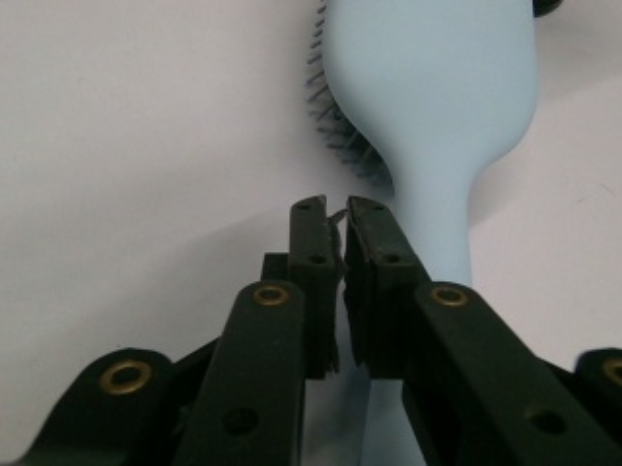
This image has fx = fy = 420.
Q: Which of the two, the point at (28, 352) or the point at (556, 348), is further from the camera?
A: the point at (556, 348)
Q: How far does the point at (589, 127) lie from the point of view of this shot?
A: roughly 183 millimeters
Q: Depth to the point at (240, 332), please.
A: roughly 62 millimeters
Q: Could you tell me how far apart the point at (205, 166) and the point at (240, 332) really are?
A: roughly 80 millimeters
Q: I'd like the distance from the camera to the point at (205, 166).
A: roughly 130 millimeters
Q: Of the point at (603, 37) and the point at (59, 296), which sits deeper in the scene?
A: the point at (603, 37)
